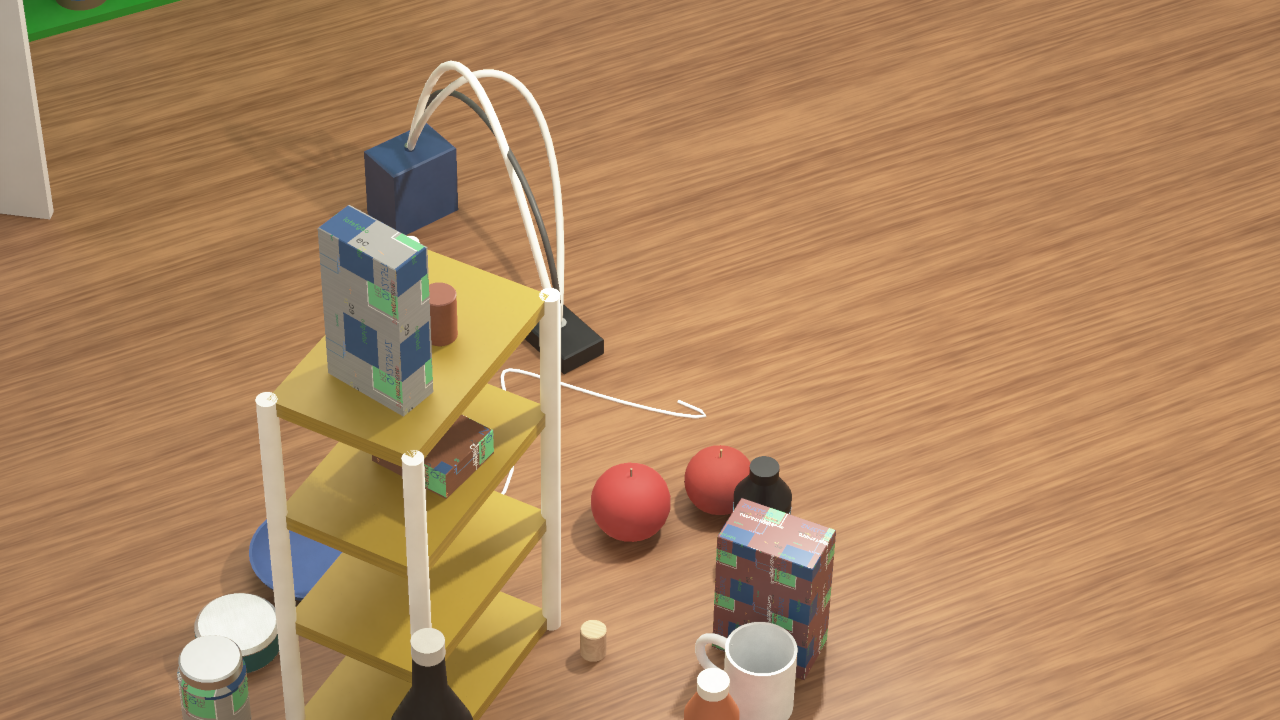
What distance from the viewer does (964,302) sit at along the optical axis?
138.87 inches

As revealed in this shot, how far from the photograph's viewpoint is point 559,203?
3445 millimetres

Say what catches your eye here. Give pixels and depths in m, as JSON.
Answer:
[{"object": "can", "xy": [242, 626], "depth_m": 3.106}, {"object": "mug", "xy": [757, 669], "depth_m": 3.102}]

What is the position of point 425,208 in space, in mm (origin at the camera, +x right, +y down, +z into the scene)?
(-246, -174, 3590)

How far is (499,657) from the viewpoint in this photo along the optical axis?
10.191 feet

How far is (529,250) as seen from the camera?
3.581 metres

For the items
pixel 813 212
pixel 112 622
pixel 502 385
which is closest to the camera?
pixel 112 622

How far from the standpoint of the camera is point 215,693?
2.966 m

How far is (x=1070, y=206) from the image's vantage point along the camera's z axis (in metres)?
3.653

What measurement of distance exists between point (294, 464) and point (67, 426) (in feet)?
0.832

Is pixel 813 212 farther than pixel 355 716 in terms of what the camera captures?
Yes

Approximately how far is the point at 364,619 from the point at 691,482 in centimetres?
44.7

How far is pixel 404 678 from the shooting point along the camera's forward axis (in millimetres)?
2913

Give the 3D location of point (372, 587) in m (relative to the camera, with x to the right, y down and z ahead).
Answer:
(-0.255, 0.217, 2.978)

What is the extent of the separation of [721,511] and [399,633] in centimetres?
45.2

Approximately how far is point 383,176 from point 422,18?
1.366 feet

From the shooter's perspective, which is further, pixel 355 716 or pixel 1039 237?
pixel 1039 237

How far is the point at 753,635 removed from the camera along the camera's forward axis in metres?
3.067
